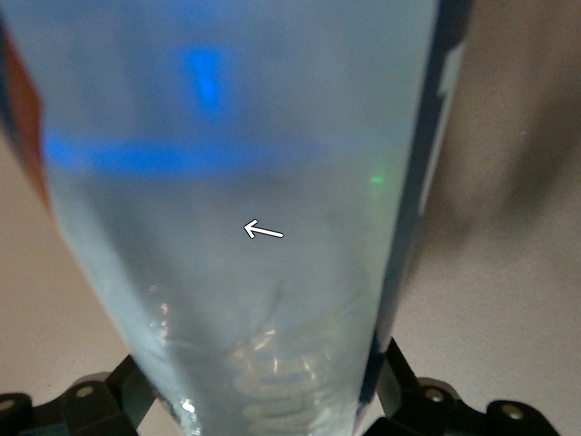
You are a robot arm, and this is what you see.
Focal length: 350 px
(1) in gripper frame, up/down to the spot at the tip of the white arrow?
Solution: Up 0.066 meters
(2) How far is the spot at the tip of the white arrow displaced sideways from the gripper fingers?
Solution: Left 0.003 meters
